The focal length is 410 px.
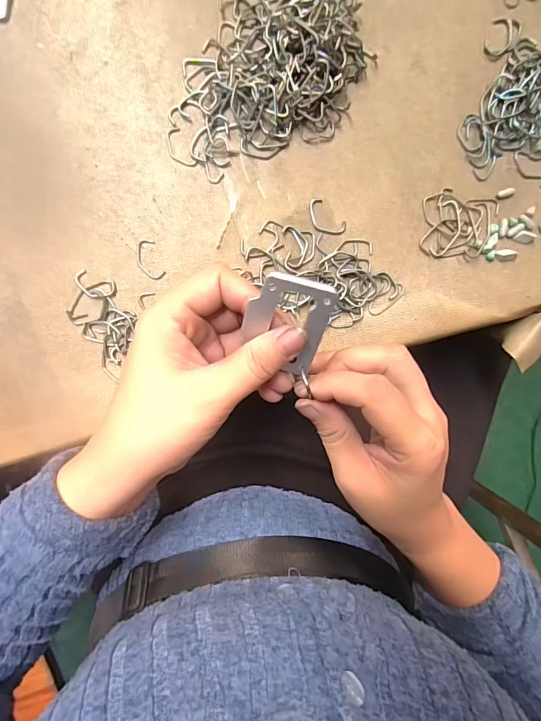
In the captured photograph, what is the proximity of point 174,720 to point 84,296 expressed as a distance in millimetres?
266

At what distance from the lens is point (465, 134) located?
31.6cm

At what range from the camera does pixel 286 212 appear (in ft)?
1.03

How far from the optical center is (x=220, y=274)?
19.2cm

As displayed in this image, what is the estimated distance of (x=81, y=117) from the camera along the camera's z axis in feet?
0.99

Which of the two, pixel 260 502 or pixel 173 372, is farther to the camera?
pixel 260 502

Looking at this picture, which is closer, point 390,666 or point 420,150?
point 390,666

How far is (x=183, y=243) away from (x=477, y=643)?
13.22 inches

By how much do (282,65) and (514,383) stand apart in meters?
1.12

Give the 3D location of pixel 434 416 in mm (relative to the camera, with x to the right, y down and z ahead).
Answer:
(84, 28, 208)

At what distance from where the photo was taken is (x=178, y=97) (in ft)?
1.00

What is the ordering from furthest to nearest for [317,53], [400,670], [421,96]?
[421,96] → [317,53] → [400,670]

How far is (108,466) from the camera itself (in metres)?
0.19

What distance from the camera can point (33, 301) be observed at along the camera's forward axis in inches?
12.17

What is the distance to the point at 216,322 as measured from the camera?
0.21 meters

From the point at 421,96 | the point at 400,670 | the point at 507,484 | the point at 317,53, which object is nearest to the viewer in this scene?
the point at 400,670

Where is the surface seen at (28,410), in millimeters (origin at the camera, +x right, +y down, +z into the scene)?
(-186, 38, 313)

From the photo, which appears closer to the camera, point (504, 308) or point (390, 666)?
point (390, 666)

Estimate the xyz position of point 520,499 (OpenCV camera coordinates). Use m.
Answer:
(0.720, 0.401, 1.171)

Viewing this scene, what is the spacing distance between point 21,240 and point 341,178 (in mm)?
246

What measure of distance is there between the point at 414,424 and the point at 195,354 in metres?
0.11

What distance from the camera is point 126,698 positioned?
151 millimetres

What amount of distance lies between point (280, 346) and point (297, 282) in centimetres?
3.0
